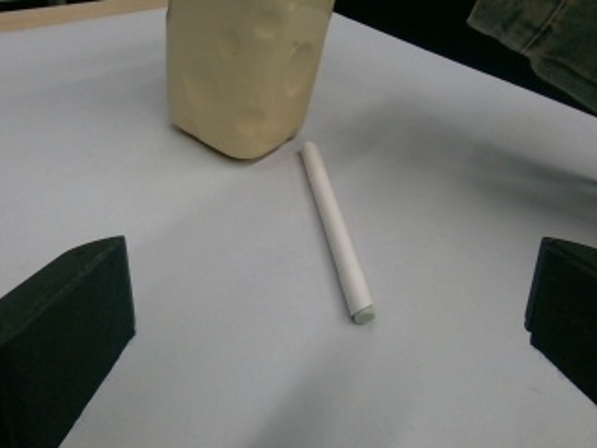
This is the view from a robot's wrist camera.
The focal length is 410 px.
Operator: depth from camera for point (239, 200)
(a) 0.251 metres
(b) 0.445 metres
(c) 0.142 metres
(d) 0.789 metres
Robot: (a)
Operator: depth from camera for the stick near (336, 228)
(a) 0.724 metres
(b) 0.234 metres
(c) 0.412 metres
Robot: (b)
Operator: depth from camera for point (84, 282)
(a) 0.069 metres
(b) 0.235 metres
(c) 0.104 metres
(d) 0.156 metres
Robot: (a)
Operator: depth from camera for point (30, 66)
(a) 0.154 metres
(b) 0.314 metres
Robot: (b)
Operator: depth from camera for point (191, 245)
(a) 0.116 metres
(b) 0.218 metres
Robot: (b)
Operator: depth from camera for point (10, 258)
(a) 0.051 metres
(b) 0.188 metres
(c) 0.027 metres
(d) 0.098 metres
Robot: (b)
